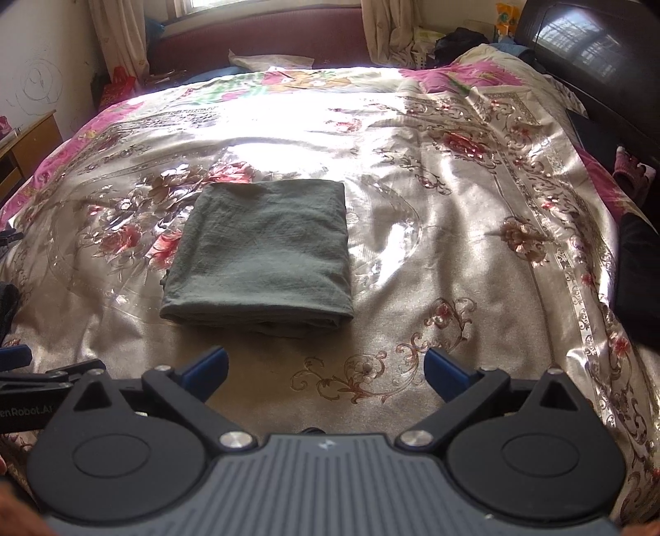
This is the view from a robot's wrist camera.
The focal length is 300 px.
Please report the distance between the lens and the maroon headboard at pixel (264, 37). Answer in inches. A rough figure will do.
64
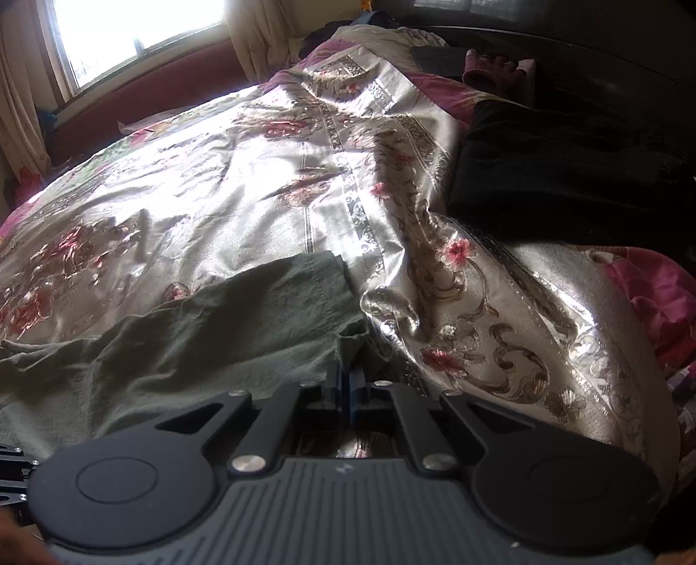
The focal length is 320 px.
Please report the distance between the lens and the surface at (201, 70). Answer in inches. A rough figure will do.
64
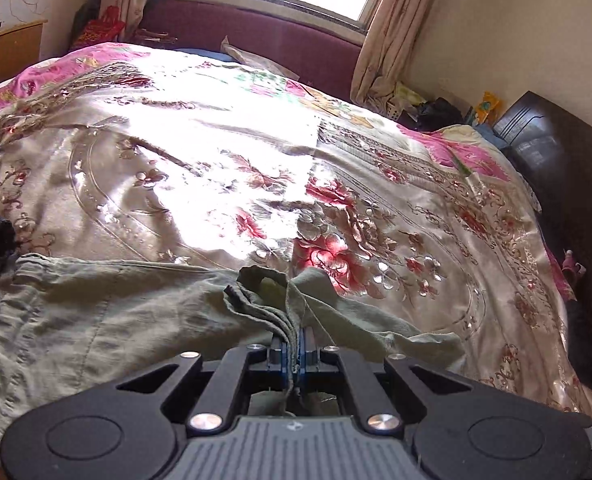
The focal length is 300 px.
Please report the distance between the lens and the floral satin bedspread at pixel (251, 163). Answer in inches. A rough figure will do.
19
